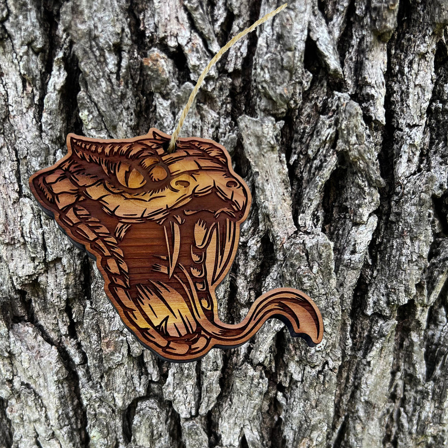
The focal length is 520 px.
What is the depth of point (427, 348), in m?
0.20
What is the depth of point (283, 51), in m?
0.16
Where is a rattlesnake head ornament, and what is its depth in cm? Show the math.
Location: (165, 239)
Opposite edges: (67, 139), (309, 343)
Size in pixels = sqrt((309 - 67)^2 + (343 - 139)^2) = 317 px
Physical size: about 9.4 cm
Depth = focal length * physical size / size in pixels = 520 * 9.4 / 317 = 15.4 cm
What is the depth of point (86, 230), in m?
0.15
